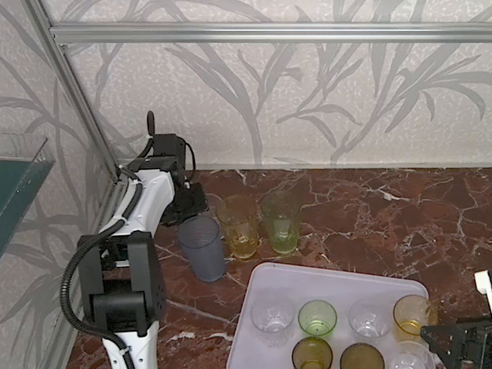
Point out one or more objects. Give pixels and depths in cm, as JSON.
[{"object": "small yellow cup", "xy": [408, 319], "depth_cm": 92.9}, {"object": "clear faceted cup", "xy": [273, 318], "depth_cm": 95.2}, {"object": "clear cup", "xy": [369, 321], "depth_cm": 95.5}, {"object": "small green cup", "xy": [316, 317], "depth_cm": 93.0}, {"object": "tall blue frosted cup", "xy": [204, 244], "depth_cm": 91.5}, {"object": "lavender plastic tray", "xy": [315, 328], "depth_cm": 93.8}]
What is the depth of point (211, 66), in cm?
105.1
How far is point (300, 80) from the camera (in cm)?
108.8
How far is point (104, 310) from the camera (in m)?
0.608
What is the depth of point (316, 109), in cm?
114.9
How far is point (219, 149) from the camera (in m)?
1.239
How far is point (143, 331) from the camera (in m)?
0.617
